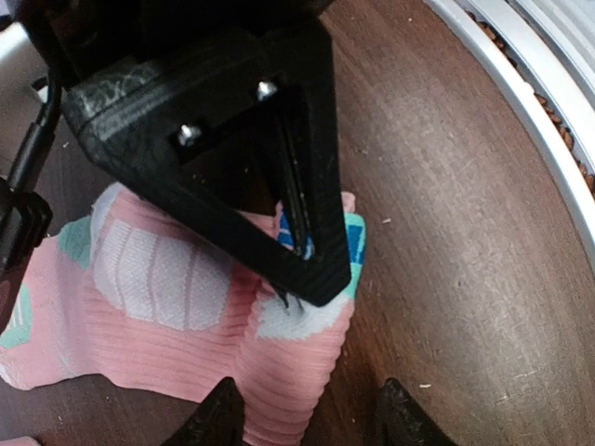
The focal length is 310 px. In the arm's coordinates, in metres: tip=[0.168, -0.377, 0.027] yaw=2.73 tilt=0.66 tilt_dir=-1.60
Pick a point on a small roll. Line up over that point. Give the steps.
Small roll: pixel (288, 372)
Spot straight below the gripper: (313, 390)
Gap right in the image ≈ -0.008 m
Gap up in the image ≈ 0.008 m
Image right, in the arm's axes = (cos(yaw), sin(yaw)) = (cos(2.73), sin(2.73)) = (-0.916, 0.400)
Image up, in the arm's axes = (-sin(yaw), cos(yaw)) = (-0.400, -0.916)
Move = gap right × image right + gap up × image up = -0.008 × (-0.916, 0.400) + 0.008 × (-0.400, -0.916) = (0.004, -0.011) m
Goal = tip + move = (0.168, -0.377) + (0.004, -0.011) = (0.172, -0.388) m
Distance to move = √(0.004² + (-0.011)²) = 0.012 m
Lined up already (within 0.02 m)? 0.012 < 0.02, so yes
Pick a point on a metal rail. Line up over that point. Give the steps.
Metal rail: pixel (521, 84)
Spot straight below the gripper: (313, 390)
Gap right in the image ≈ 0.094 m
Gap up in the image ≈ 0.123 m
Image right, in the arm's axes = (cos(yaw), sin(yaw)) = (cos(2.73), sin(2.73)) = (-0.916, 0.400)
Image up, in the arm's axes = (-sin(yaw), cos(yaw)) = (-0.400, -0.916)
Move = gap right × image right + gap up × image up = 0.094 × (-0.916, 0.400) + 0.123 × (-0.400, -0.916) = (-0.135, -0.075) m
Goal = tip + move = (0.168, -0.377) + (-0.135, -0.075) = (0.033, -0.452) m
Distance to move = √((-0.135)² + (-0.075)²) = 0.154 m
Lined up already (within 0.02 m)? 0.154 ≥ 0.02, so no
